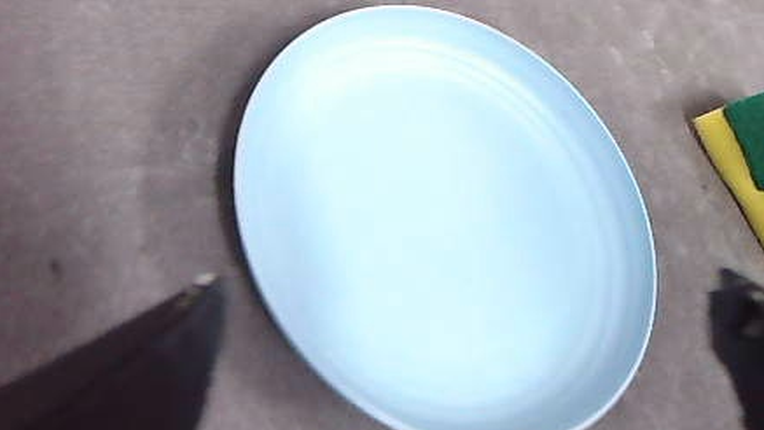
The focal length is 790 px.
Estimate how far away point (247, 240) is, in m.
0.286
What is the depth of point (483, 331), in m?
0.336
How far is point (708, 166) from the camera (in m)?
0.479
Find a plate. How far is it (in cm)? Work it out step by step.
Location: (444, 217)
Edge pixels: (275, 59), (615, 399)
Size in pixels = √((615 - 275)² + (399 - 59)²) = 481 px
Real size ≈ 20.0 cm
Depth = focal length × real size / size in pixels = 790 × 20.0 / 481 = 32.8 cm
